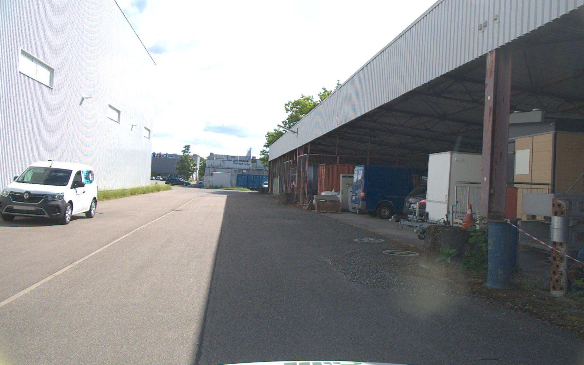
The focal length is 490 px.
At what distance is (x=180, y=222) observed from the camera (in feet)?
58.4

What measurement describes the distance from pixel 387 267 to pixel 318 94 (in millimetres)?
62103

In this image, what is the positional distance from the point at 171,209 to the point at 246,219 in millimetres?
8481

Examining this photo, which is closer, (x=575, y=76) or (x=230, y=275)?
(x=230, y=275)

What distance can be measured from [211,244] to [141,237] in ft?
8.52

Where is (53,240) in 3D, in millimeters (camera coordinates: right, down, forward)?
(-5737, 1374, 11585)

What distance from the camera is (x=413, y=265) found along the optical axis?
914cm

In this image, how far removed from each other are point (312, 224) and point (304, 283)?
10.8 m

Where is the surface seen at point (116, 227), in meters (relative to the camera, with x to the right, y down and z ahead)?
(-5.49, 1.41, 15.00)

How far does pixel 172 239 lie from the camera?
12675 millimetres

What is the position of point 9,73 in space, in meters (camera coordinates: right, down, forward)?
(-12.28, -4.32, 21.01)

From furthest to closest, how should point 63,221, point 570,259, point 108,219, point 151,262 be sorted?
point 108,219, point 63,221, point 151,262, point 570,259

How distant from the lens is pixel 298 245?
38.9 feet

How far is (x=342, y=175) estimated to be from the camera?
2644 centimetres

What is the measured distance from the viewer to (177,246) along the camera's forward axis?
11387 mm

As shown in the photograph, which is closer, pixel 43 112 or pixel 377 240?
pixel 377 240

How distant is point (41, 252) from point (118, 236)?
3036mm

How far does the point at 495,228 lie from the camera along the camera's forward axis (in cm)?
741

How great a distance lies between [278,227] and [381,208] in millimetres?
6781

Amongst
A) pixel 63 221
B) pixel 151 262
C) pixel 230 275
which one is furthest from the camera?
pixel 63 221

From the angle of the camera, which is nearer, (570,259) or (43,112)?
(570,259)

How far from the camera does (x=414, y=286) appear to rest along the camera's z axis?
24.3 ft

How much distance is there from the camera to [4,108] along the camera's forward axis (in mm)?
20705
